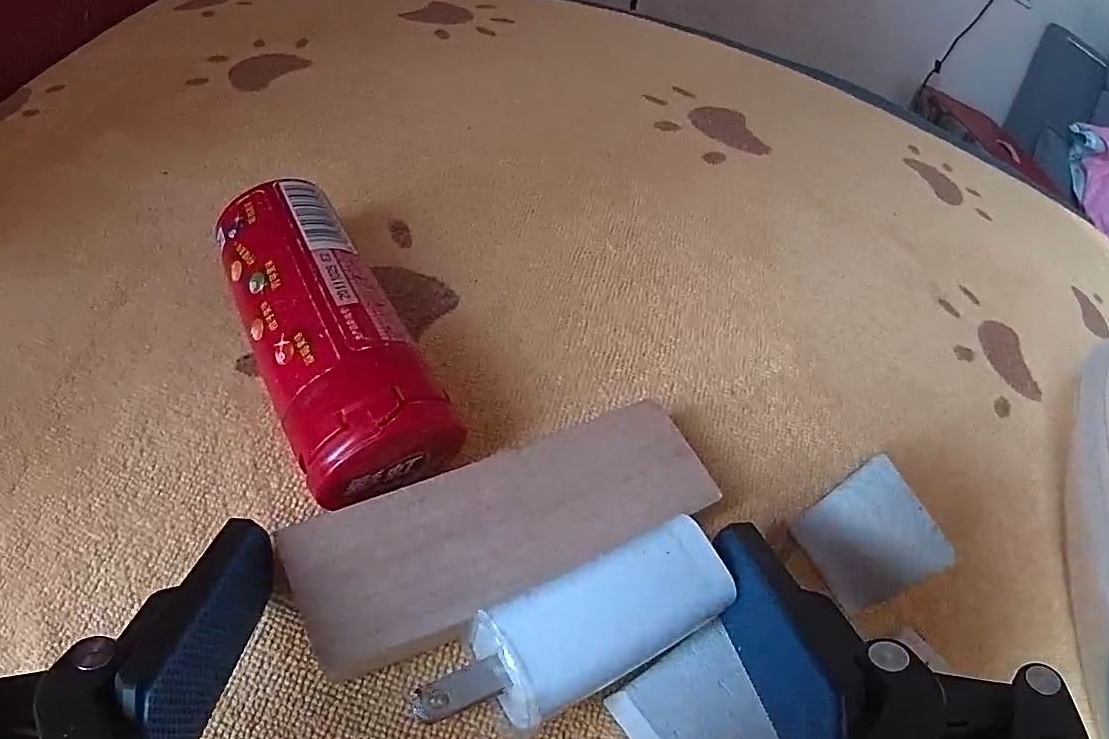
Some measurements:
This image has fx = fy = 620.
I'm about to grab the red can. How wide is it?
The estimated width of the red can is 1.3 in.
